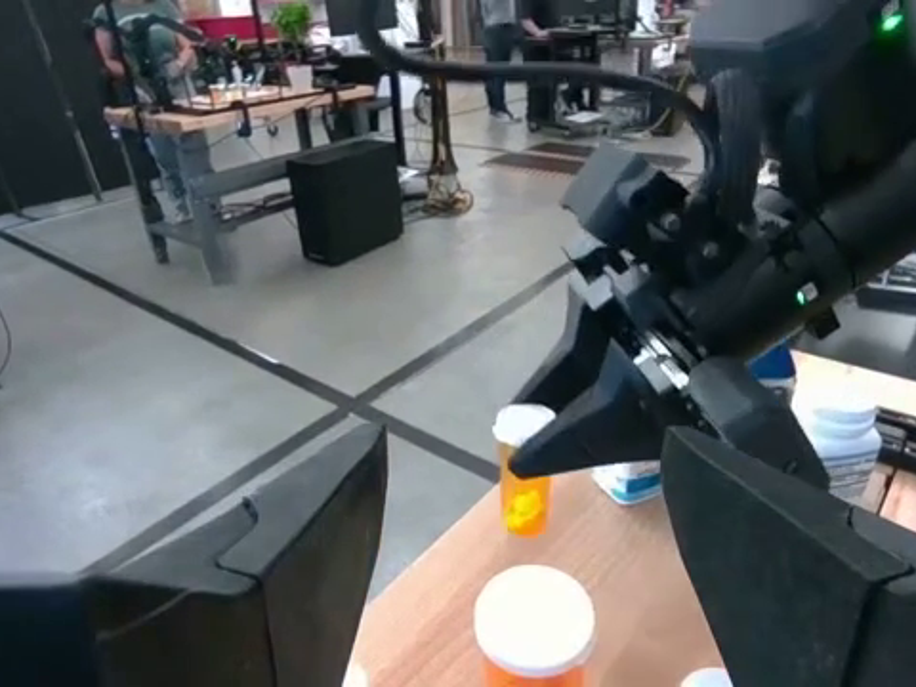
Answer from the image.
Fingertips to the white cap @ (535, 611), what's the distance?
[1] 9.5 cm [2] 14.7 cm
[2]
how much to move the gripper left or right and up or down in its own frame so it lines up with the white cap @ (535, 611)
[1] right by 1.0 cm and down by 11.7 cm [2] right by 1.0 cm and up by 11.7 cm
[1]
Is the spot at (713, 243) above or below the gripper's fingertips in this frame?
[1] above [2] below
[1]
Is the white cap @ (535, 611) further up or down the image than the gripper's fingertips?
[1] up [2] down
[2]
